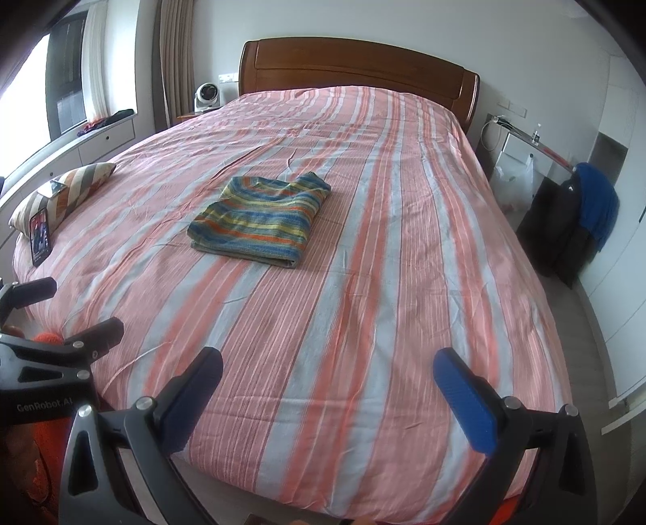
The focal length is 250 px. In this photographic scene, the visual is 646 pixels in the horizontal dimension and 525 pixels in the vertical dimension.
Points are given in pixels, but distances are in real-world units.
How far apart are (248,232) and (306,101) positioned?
1.438 metres

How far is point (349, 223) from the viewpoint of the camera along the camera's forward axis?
0.443 m

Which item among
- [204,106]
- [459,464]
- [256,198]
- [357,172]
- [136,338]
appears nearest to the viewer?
[459,464]

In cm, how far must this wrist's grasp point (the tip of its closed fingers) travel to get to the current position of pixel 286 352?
14.6

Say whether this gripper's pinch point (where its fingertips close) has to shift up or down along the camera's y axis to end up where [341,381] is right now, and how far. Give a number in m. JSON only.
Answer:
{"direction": "down", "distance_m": 0.073}

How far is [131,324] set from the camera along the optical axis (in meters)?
0.250

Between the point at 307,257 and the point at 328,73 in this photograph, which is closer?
the point at 307,257

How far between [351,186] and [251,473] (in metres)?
0.568

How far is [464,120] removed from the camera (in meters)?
1.319

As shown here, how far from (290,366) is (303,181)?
38.0cm

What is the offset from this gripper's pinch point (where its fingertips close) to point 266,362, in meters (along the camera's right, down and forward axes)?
(-0.067, 0.055, 0.120)

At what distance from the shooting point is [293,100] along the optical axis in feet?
4.455

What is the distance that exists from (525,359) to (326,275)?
1.081ft

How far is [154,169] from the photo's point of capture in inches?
22.19

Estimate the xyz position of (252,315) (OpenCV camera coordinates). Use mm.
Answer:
(-90, 46, 287)

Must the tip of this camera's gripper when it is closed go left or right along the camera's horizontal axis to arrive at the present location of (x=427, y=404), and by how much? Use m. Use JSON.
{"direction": "right", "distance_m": 0.109}

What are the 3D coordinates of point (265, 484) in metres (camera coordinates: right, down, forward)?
(-0.059, 0.197, 0.169)

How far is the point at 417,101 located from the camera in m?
1.196

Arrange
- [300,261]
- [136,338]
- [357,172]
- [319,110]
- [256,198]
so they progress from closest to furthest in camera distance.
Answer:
1. [136,338]
2. [300,261]
3. [256,198]
4. [357,172]
5. [319,110]

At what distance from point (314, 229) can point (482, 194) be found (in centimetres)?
71.6

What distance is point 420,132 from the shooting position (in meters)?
1.143

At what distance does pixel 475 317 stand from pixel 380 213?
27.3 cm

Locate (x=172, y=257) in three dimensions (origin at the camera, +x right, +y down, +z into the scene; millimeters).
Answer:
(-246, -32, 337)

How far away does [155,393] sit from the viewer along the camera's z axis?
0.211 m

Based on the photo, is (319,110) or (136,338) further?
(319,110)

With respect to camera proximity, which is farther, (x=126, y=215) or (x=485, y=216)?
(x=485, y=216)

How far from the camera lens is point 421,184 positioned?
0.607 metres
